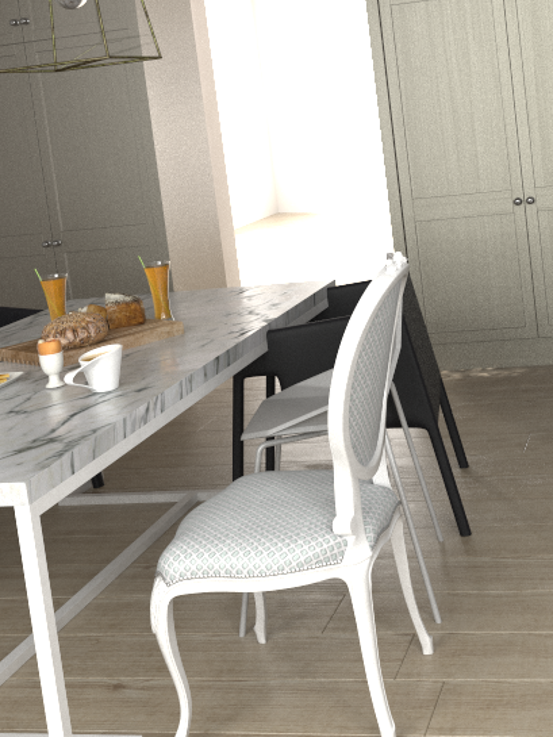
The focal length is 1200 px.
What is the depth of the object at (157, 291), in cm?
309.8
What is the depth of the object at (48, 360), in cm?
251.0
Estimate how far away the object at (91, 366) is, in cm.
240.9
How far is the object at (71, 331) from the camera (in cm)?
281.7
